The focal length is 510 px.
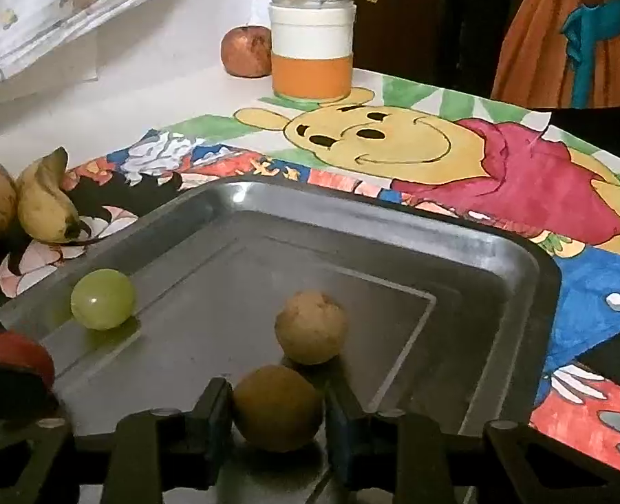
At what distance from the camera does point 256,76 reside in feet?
1.813

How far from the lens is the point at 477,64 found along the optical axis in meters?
0.750

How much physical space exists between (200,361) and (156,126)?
0.287 meters

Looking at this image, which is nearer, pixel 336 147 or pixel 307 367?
pixel 307 367

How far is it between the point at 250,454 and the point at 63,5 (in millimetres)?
403

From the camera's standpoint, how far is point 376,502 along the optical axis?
0.140 meters

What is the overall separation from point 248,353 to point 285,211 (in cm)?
11.0

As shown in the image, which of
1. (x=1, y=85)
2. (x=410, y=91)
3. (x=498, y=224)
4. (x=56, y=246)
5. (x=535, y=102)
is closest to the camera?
(x=56, y=246)

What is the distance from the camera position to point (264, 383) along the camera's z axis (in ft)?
0.459

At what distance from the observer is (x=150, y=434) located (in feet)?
0.280

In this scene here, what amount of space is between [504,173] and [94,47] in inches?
15.62

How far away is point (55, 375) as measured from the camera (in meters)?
0.181

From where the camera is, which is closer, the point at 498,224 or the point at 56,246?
the point at 56,246

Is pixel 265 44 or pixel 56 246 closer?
pixel 56 246

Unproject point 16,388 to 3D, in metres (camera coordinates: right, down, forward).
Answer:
(-0.090, 0.042, 0.136)

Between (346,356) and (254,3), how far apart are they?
53.3cm

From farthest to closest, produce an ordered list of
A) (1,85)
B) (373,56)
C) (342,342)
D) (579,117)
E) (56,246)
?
(579,117)
(373,56)
(1,85)
(56,246)
(342,342)

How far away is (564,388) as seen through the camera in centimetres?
18.3

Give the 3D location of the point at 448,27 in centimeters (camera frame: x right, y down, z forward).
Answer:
(21.2, -33.9, 70.8)

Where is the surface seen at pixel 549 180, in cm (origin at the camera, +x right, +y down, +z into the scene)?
(18.4, -5.6, 36.3)

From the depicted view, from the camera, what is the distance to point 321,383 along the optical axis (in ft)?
0.601

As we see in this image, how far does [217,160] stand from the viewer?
13.62 inches

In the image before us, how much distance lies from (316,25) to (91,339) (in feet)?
1.164
